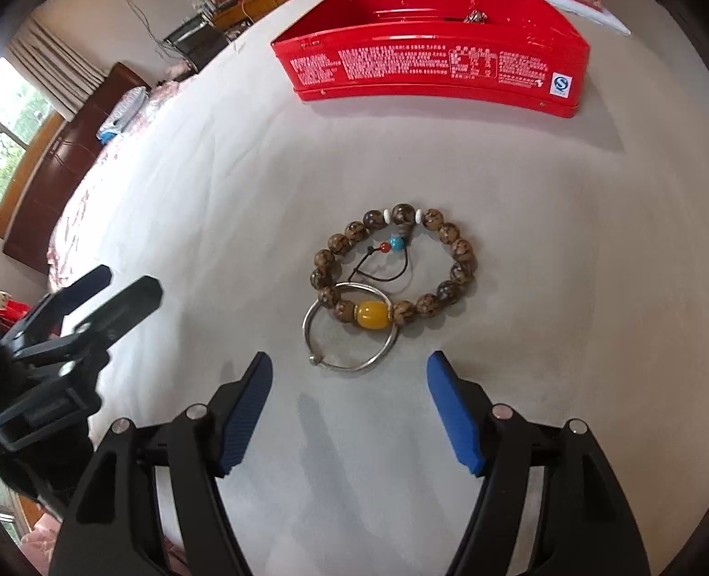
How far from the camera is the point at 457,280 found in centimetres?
12.5

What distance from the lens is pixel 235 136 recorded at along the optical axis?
229 mm

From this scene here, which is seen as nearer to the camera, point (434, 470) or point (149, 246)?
point (434, 470)

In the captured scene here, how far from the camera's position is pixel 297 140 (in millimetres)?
198

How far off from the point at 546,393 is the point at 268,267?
0.17 m

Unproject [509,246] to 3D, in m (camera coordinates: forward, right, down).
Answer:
(0.129, 0.080, -0.021)

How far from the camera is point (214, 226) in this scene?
19.3 cm

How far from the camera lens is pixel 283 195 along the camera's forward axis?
0.18 metres

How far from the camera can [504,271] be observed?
126mm

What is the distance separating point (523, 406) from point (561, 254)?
0.08 metres

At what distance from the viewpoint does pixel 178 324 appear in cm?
17.3

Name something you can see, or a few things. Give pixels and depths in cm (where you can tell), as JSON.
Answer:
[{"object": "bead bracelet", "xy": [442, 257]}, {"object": "white sheet", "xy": [212, 216], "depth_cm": 19.7}, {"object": "thin silver bangle", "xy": [320, 356]}, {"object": "red tin", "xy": [442, 64], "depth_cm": 14.6}]

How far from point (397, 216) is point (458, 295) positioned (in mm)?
52

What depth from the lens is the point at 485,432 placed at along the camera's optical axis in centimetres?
6.6

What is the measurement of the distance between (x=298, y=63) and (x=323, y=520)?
0.32 metres

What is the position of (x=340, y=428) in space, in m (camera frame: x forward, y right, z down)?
(0.124, -0.007, 0.068)

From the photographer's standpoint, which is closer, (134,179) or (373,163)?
(373,163)

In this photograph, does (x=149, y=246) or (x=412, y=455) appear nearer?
(x=412, y=455)
